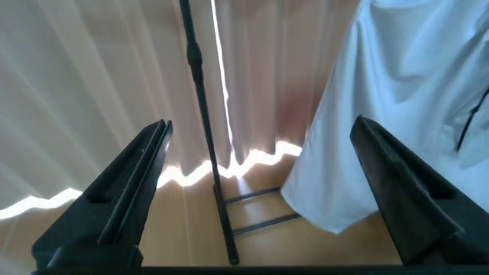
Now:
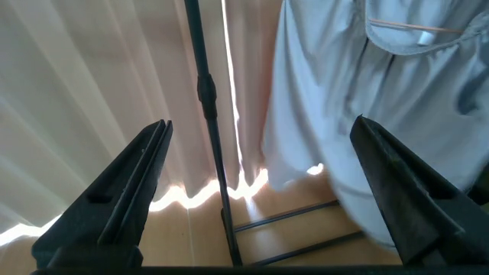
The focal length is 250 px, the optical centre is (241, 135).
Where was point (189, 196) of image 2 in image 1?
[185, 174]
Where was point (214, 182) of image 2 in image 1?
[207, 163]
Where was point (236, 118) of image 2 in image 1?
[226, 97]
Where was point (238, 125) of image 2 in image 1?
[227, 105]
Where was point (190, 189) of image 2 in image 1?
[186, 168]
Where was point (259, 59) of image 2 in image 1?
[244, 43]
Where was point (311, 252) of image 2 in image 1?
[295, 221]
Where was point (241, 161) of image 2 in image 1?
[231, 142]
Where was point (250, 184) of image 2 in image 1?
[240, 163]
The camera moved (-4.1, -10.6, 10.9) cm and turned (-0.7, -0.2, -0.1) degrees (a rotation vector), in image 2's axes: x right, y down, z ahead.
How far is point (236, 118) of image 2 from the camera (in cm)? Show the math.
Match in image 1: (226, 97)
Lens distortion: small
Without the rotation = (226, 97) rotated by (0.7, 0.2, 0.1) degrees = (227, 94)
Disparity in y = 94 − 118 = -24 px
Pixels from centre = 94 − 135 = -41 px
Depth = (focal length × move down − pixels from centre × move ahead) / disparity = (250 × (-10.6) − (-41) × 10.9) / (-24) = (-2650 − (-446.9)) / (-24) = -2203.1 / (-24) = 91.8 cm
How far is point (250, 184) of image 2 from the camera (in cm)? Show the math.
Match in image 1: (240, 163)
Lens distortion: small
Without the rotation = (240, 163) rotated by (0.7, 0.2, 0.1) degrees = (241, 160)
Disparity in y = 160 − 184 = -24 px
Pixels from centre = 160 − 135 = 25 px
Depth = (focal length × move down − pixels from centre × move ahead) / disparity = (250 × (-10.6) − 25 × 10.9) / (-24) = (-2650 − 272.5) / (-24) = -2922.5 / (-24) = 121.8 cm
